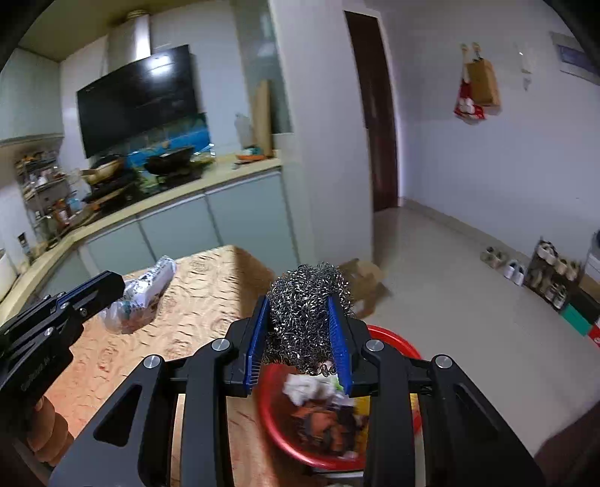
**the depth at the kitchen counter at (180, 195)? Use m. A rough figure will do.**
0.96 meters.

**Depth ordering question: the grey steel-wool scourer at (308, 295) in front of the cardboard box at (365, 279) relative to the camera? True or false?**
True.

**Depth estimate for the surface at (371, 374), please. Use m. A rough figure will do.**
0.07 meters.

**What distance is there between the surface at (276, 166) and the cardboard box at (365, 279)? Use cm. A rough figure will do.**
68 centimeters.

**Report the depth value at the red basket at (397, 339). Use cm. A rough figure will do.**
27 centimeters.

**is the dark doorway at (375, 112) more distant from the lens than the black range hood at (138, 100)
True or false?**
True.

